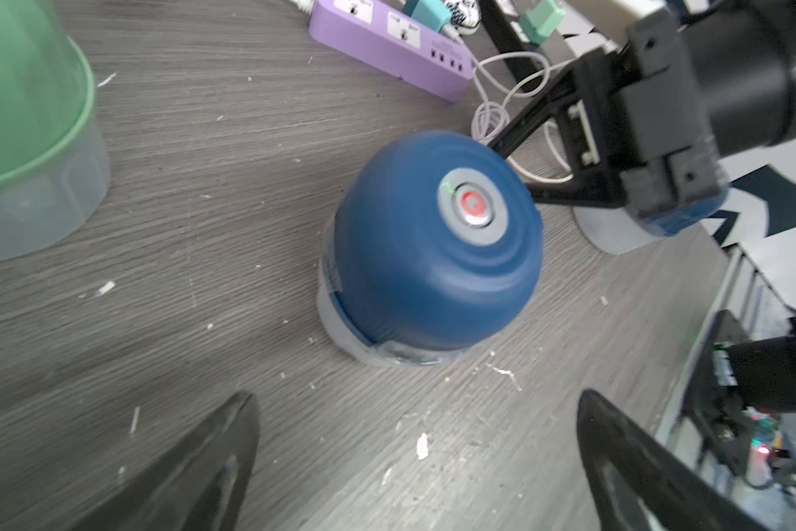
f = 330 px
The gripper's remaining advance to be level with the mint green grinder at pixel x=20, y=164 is four centimetres.
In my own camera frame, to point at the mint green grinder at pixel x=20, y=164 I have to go up.
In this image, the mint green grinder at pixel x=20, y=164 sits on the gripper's left.
